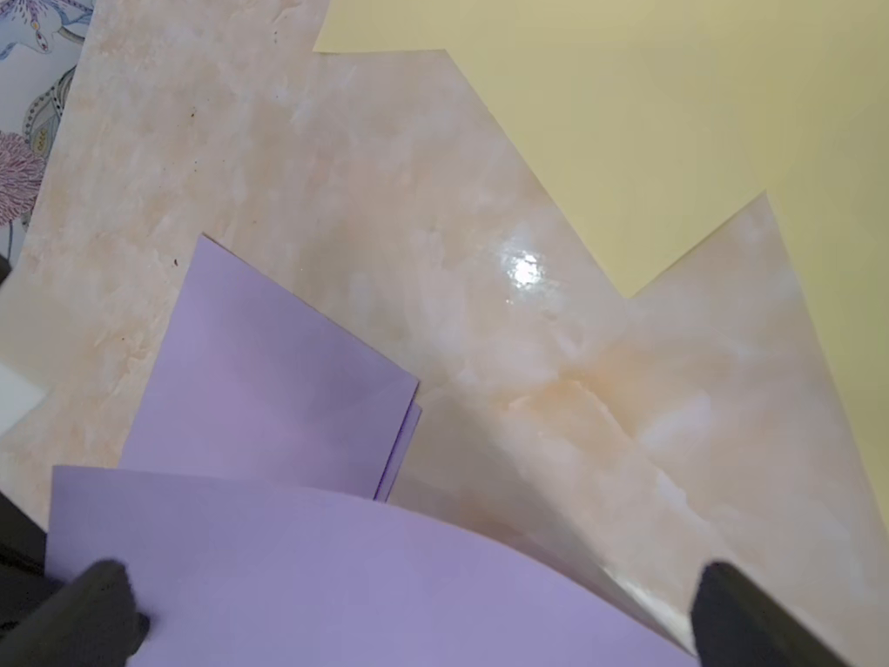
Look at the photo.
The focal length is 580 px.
[request] Distance between end-effector fingertips and the purple sheet at [371, 663]?
(A) 11 cm (B) 6 cm
[reply] (A) 11 cm
